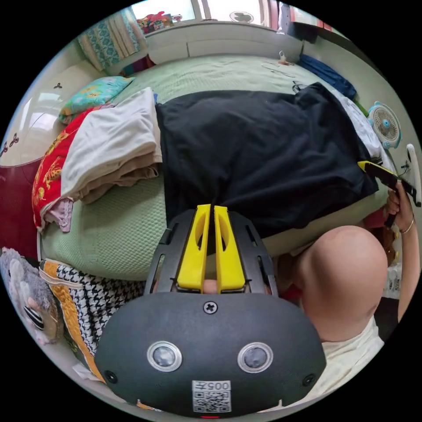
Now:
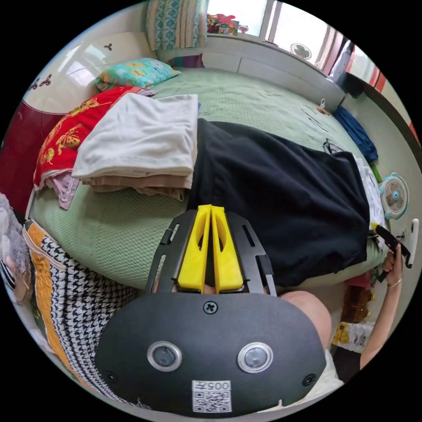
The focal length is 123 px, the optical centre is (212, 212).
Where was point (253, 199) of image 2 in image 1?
[227, 150]
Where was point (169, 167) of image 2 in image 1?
[134, 149]
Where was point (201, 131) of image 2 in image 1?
[159, 113]
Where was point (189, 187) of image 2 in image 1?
[160, 160]
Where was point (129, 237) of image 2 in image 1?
[123, 229]
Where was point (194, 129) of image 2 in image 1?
[151, 112]
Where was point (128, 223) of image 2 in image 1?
[119, 217]
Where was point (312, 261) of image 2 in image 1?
[318, 196]
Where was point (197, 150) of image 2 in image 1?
[159, 128]
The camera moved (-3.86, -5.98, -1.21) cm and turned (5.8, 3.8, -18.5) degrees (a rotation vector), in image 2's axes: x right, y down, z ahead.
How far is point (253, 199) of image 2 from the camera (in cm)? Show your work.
In image 1: (227, 150)
Lens distortion: too large to triangulate
Estimated depth ≈ 24.9 cm
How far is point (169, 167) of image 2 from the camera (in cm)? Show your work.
In image 1: (134, 149)
Lens distortion: too large to triangulate
Estimated depth ≈ 19.7 cm
